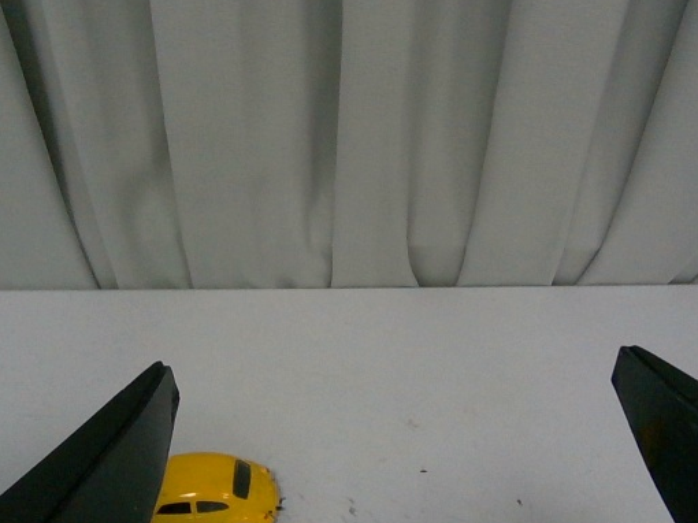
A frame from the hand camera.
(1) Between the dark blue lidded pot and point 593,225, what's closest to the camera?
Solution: Not in this picture
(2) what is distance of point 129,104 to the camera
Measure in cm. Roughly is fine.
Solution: 44
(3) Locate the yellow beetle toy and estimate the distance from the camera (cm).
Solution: 215,500, 33 cm
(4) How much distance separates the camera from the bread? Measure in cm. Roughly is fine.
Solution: Not visible
